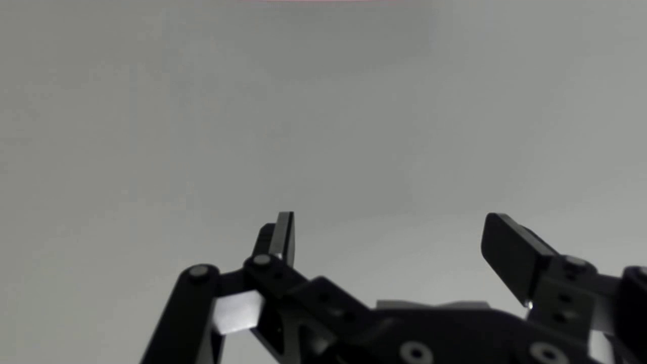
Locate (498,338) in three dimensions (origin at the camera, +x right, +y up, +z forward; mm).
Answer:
(40, -35, 78)

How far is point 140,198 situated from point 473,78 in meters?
0.305

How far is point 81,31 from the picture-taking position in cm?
29.3

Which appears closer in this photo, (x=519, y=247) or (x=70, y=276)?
(x=519, y=247)

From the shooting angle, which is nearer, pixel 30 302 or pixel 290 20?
pixel 290 20

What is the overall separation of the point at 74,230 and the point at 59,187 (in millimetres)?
42

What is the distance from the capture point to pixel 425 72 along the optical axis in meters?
0.279

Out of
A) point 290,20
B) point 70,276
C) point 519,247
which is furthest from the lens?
point 70,276

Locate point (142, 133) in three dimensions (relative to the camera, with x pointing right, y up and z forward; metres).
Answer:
(-0.151, 0.042, 0.298)

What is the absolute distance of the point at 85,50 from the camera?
298 millimetres

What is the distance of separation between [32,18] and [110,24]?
71mm

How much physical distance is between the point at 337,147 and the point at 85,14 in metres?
0.239

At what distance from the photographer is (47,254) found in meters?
0.333

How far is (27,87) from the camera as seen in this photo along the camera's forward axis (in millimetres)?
314

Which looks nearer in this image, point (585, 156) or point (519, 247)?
point (519, 247)

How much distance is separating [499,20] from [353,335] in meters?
0.282

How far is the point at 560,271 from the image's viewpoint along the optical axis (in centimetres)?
11.1

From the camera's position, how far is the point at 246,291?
4.23 inches

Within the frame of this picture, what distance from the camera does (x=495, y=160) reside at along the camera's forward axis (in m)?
0.299

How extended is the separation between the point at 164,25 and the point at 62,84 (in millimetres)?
112

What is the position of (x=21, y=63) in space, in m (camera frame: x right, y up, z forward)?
(-0.260, 0.104, 0.305)

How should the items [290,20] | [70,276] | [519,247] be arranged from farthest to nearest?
1. [70,276]
2. [290,20]
3. [519,247]

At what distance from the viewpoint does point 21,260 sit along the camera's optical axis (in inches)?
13.28
